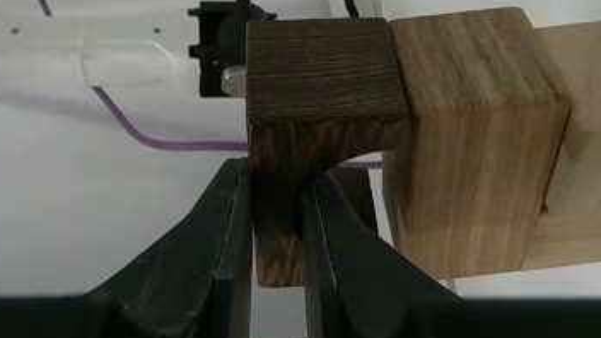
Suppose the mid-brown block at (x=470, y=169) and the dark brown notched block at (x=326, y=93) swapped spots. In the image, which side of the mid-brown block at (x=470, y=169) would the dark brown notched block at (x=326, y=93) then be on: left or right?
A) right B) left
A
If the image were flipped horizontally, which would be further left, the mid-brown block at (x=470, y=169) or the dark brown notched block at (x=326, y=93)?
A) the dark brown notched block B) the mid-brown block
B
